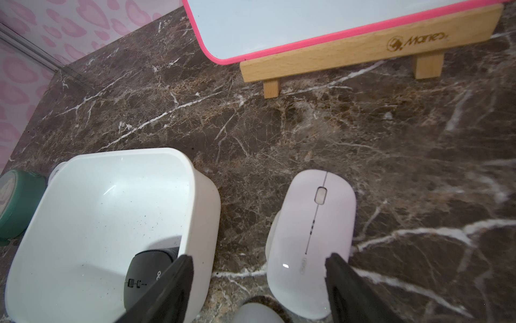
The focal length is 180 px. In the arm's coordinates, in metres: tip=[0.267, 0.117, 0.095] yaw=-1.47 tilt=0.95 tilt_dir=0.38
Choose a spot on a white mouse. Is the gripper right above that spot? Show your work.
White mouse: at (310, 232)
Going straight down, the gripper lands at: (282, 261)
Error right in the picture: about 0.023 m
Error up in the picture: about 0.019 m
Picture right, in the arm's axes = (cos(yaw), sin(yaw)) = (cos(-1.47), sin(-1.47)) = (0.101, -0.995)
Picture up, in the arm's axes = (-sin(yaw), cos(yaw)) = (0.995, 0.101)
Move = error right * picture right + error up * picture up = 0.023 * (0.101, -0.995) + 0.019 * (0.995, 0.101) = (0.021, -0.021) m
Goal = tip + move = (0.267, 0.117) + (0.021, -0.021) = (0.288, 0.096) m
Length of the move = sqrt(0.021^2 + (-0.021)^2) = 0.030 m
Lined up (within 0.02 m)? 0.030 >= 0.02, so no
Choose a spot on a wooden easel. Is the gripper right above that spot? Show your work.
Wooden easel: at (423, 38)
Going straight down, the gripper lands at: (282, 261)
Error right in the picture: about 0.123 m
Error up in the picture: about 0.142 m
Picture right, in the arm's axes = (cos(yaw), sin(yaw)) = (cos(-1.47), sin(-1.47)) = (0.101, -0.995)
Picture up, in the arm's axes = (-sin(yaw), cos(yaw)) = (0.995, 0.101)
Move = error right * picture right + error up * picture up = 0.123 * (0.101, -0.995) + 0.142 * (0.995, 0.101) = (0.154, -0.108) m
Goal = tip + move = (0.267, 0.117) + (0.154, -0.108) = (0.421, 0.009) m
Length of the move = sqrt(0.154^2 + (-0.108)^2) = 0.188 m
Lined up (within 0.02 m)? 0.188 >= 0.02, so no
